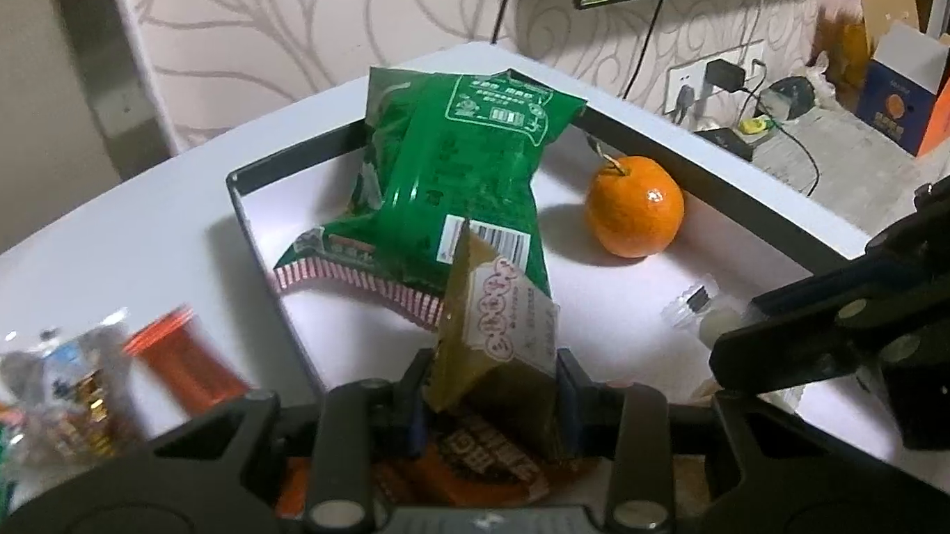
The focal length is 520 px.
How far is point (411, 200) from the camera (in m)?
0.18
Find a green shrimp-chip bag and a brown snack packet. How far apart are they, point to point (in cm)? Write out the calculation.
Green shrimp-chip bag: at (453, 152), depth: about 18.8 cm
Brown snack packet: at (495, 350), depth: about 13.3 cm
Difference in the image plane: about 6.3 cm
Depth difference = 18.8 - 13.3 = 5.5 cm
Straight-line distance = sqrt(difference in the image plane^2 + depth difference^2) = sqrt(6.3^2 + 5.5^2) = 8.4 cm
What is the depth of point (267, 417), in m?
0.09
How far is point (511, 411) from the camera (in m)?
0.14
